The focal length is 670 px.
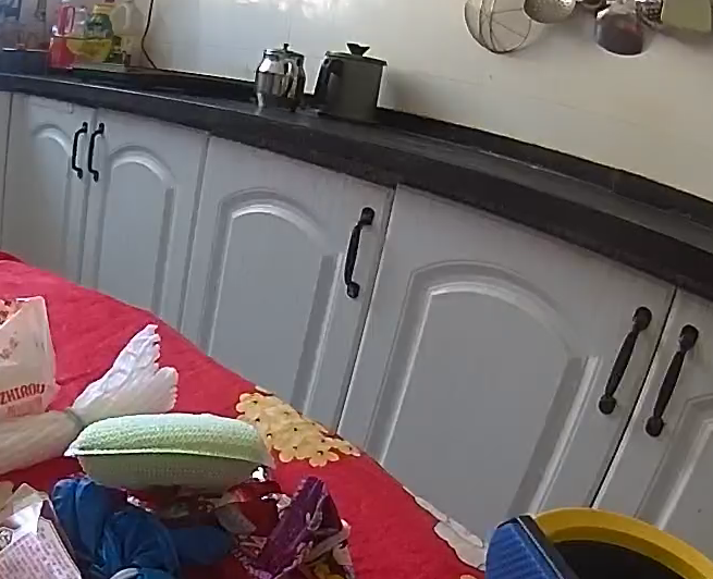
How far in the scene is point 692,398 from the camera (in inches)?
26.40

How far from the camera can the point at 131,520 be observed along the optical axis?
0.284 m

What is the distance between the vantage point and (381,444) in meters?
0.950

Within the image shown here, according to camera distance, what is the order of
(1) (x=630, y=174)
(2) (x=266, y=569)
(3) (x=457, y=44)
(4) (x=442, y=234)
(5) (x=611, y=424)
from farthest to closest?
(3) (x=457, y=44) > (1) (x=630, y=174) > (4) (x=442, y=234) > (5) (x=611, y=424) > (2) (x=266, y=569)

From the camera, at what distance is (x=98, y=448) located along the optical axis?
0.265 meters

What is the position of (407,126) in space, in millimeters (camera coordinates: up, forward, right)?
(371, 1510, 126)

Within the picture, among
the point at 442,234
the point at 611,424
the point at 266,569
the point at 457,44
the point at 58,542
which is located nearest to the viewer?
the point at 58,542

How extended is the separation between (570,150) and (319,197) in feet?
2.004

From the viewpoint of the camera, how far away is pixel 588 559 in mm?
535

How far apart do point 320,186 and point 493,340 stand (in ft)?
1.123

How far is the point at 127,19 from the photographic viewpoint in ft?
6.567

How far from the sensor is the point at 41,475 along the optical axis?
1.099ft

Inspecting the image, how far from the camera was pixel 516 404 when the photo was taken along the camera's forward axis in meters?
0.812

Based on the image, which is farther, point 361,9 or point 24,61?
point 24,61

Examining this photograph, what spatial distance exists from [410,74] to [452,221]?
0.774 m

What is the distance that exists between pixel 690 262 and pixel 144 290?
1.008 meters

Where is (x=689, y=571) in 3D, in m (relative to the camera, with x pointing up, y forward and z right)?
(-0.233, 0.504, 0.308)

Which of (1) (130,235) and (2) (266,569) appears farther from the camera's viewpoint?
(1) (130,235)

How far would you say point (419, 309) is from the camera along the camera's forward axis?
2.932 feet

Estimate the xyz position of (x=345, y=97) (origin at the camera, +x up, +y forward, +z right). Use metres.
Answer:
(0.428, 1.463, -0.012)

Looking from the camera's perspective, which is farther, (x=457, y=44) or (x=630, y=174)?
(x=457, y=44)

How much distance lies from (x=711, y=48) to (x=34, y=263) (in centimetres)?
163.8

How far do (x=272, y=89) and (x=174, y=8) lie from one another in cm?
83.4
